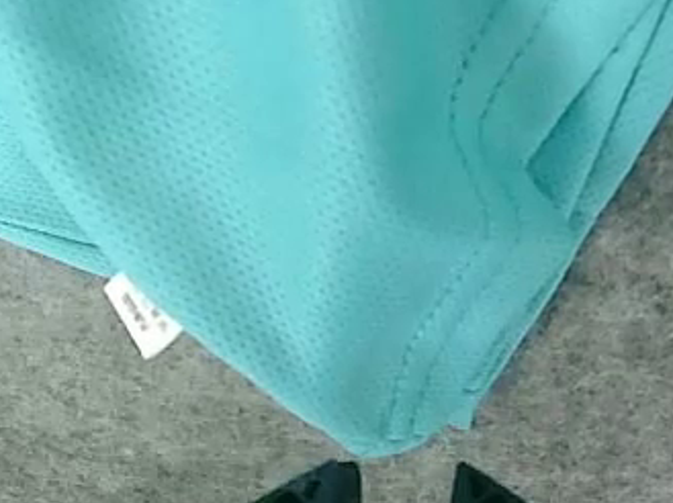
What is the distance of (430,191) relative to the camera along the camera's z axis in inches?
5.55

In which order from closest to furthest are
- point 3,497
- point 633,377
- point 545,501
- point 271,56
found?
point 271,56, point 633,377, point 545,501, point 3,497

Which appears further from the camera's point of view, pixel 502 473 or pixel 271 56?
pixel 502 473

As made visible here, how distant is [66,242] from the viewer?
0.607 ft

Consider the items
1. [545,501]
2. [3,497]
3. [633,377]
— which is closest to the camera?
[633,377]

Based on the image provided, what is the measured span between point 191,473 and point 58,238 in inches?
2.52

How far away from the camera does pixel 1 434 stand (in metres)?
0.224

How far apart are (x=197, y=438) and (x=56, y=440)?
1.44 inches

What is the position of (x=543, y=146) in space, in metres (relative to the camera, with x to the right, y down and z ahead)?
(0.033, -0.017, 0.146)

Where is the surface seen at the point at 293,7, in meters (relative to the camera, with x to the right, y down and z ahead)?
(-0.006, -0.034, 0.134)

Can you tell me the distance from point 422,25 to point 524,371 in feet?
0.230

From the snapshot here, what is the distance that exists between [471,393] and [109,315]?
0.251ft

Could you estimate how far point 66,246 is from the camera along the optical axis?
18.5 centimetres

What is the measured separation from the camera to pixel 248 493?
0.213m

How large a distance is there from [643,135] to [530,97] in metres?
0.019

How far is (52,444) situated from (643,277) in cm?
14.3

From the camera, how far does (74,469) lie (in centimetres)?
22.4

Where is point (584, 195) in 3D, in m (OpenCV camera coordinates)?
(0.040, -0.009, 0.149)

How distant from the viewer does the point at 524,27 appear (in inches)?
5.43

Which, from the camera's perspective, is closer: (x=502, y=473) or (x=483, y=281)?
(x=483, y=281)

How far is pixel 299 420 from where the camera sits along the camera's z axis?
19.6 centimetres

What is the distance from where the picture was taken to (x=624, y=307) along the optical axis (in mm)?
160

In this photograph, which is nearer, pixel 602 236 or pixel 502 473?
pixel 602 236
